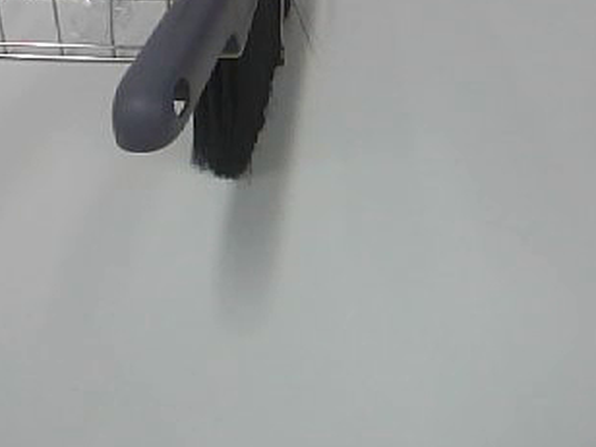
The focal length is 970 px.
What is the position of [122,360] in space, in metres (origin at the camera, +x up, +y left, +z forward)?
(-0.065, 0.082, 0.450)

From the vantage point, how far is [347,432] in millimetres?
426

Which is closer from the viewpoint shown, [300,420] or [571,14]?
[300,420]

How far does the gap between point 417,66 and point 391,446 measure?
0.30 metres

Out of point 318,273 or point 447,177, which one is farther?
point 447,177

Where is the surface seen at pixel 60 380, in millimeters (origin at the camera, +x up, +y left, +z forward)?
(-72, 109, 441)

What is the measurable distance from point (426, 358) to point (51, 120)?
10.90 inches

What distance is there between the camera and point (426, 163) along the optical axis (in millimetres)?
569

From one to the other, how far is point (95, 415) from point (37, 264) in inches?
4.12

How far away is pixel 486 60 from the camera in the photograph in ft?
2.13

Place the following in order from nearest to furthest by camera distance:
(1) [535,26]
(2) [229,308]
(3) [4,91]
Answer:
(2) [229,308], (3) [4,91], (1) [535,26]

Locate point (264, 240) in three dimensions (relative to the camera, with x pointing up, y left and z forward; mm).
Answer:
(-9, 18, 515)

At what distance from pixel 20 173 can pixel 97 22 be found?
163 millimetres

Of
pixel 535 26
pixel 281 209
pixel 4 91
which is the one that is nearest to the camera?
pixel 281 209

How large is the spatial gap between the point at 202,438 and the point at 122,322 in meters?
0.08

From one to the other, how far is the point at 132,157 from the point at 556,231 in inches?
9.51

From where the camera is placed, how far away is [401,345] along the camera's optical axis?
46.4 cm

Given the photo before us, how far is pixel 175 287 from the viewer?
0.49 metres

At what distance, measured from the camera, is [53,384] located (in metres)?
0.44

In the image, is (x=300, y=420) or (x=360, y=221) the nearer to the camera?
(x=300, y=420)

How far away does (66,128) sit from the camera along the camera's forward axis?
58.2 cm

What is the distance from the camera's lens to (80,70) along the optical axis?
2.055 ft

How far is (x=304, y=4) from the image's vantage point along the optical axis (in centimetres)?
69.4
